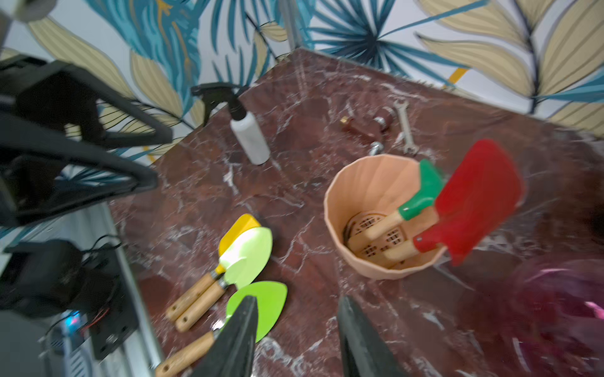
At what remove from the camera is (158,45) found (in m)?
0.513

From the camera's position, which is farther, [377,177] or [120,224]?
[120,224]

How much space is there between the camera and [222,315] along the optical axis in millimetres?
335

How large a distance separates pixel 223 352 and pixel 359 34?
688mm

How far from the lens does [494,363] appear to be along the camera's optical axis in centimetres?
24.5

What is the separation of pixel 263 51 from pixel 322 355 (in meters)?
0.776

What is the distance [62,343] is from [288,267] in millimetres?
408

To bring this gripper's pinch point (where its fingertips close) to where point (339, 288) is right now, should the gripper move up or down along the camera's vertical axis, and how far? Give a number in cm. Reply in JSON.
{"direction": "down", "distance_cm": 9.4}

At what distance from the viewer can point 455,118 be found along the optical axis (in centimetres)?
42.8

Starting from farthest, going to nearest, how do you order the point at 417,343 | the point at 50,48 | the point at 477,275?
the point at 50,48 → the point at 477,275 → the point at 417,343

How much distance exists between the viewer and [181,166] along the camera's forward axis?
21.20 inches

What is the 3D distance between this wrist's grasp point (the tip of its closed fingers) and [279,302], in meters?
0.246

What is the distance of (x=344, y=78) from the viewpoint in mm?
576

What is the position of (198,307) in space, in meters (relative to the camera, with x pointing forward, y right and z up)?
(0.328, -0.152, -0.176)

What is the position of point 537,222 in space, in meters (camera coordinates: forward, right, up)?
(0.305, 0.348, -0.050)

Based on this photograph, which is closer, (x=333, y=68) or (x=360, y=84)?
(x=360, y=84)

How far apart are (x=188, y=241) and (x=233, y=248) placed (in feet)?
0.387

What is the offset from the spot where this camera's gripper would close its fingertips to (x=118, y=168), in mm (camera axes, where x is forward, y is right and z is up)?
(47, -120, 61)

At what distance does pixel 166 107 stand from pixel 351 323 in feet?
2.262

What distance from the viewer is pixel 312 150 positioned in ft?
1.536

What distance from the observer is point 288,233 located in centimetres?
38.2

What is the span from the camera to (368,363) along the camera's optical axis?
64 mm

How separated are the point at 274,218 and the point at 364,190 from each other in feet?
0.571

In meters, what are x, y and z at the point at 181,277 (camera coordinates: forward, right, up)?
(0.383, -0.207, -0.156)

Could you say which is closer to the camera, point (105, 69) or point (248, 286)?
point (248, 286)

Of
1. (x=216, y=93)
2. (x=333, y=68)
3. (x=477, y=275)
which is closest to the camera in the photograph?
(x=477, y=275)

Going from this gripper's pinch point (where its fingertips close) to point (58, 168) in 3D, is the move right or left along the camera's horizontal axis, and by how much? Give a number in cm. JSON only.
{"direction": "left", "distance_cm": 15.7}
